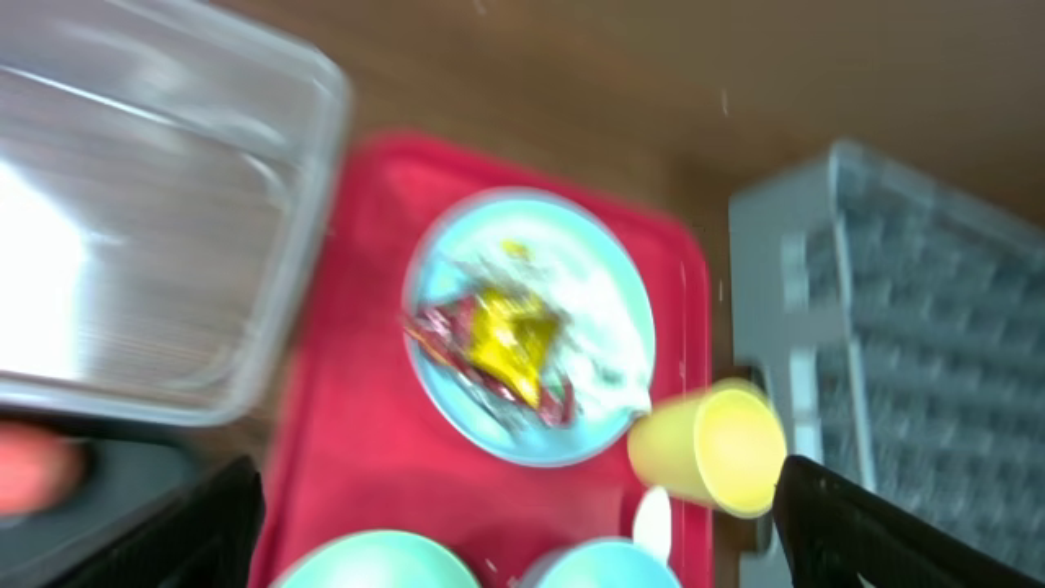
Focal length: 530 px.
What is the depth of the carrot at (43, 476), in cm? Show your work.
Physical size ≈ 3.6 cm
Edges: (43, 427), (43, 510)
Size in pixels = 510 - 427 = 83 px
Depth = focal length · physical size / size in pixels = 530 · 3.6 / 83 = 23.0 cm
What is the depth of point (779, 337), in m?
0.416
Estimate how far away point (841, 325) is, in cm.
37.4
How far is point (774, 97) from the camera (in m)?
0.520
